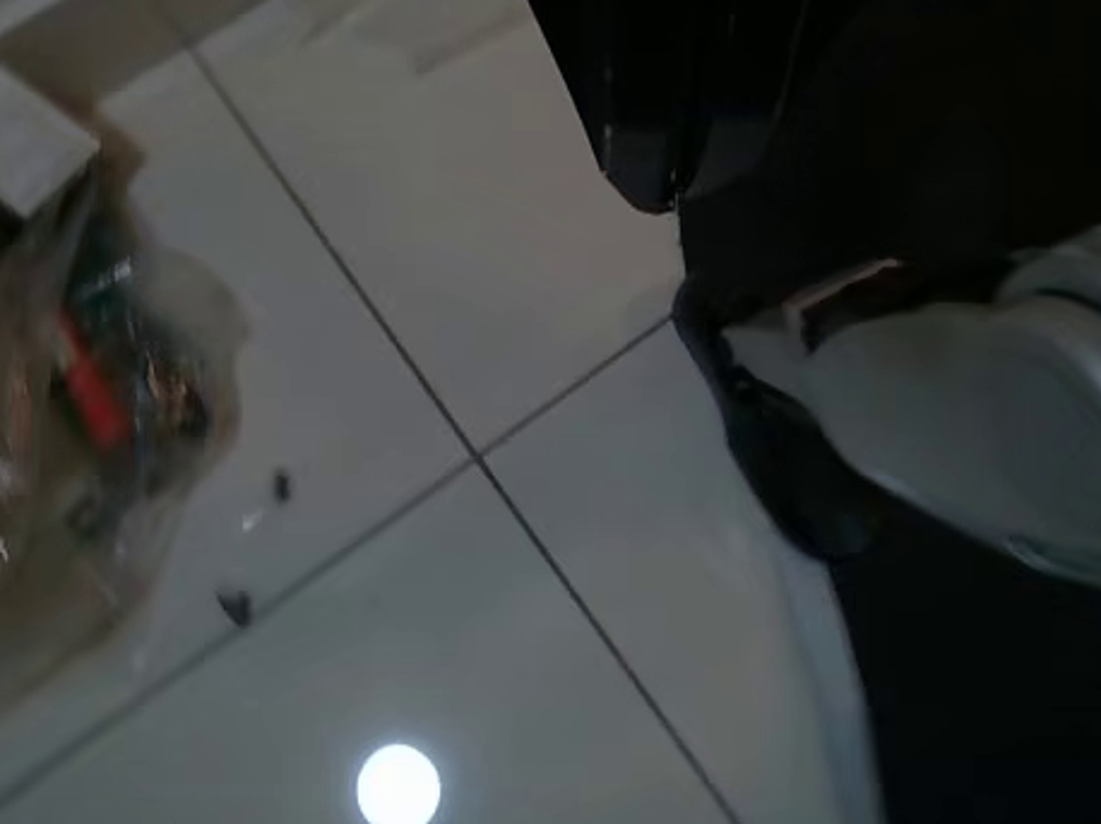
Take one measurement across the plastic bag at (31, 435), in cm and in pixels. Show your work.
Actual span ≈ 27.5 cm
Opposite edges: (31, 222), (31, 685)
Apparent span = 685 − 222 = 463 px
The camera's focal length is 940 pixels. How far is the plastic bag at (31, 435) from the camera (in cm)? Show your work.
Distance = focal length × actual span / apparent span = 940 × 27.5 / 463 = 55.8 cm
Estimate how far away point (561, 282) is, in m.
0.650
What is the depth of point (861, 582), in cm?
57.1
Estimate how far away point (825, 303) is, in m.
0.424
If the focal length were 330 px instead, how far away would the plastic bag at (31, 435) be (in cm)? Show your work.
Distance = focal length × actual span / apparent span = 330 × 27.5 / 463 = 19.6 cm
